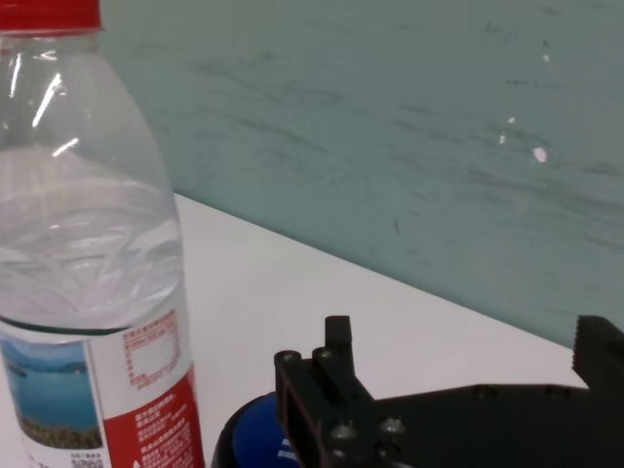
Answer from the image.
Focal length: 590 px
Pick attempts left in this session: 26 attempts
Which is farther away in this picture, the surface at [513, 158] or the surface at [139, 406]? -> the surface at [513, 158]
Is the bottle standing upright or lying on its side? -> It is standing upright.
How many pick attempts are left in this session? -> There are 26 attempts left.
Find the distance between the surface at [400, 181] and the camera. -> approx. 45.7 cm
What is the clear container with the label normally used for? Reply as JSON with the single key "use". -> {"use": "holding drinking water"}
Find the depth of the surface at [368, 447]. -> approx. 10.6 cm
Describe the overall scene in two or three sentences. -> A clear plastic bottle with a red cap stands on a white surface at the left. Black gripper parts reach in from the lower right, close to a round blue and black object. Behind them is a pale green, scuffed surface with a few white marks.
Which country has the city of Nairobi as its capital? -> Nairobi is the capital of Kenya.
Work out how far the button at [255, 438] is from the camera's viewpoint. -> approx. 26.3 cm
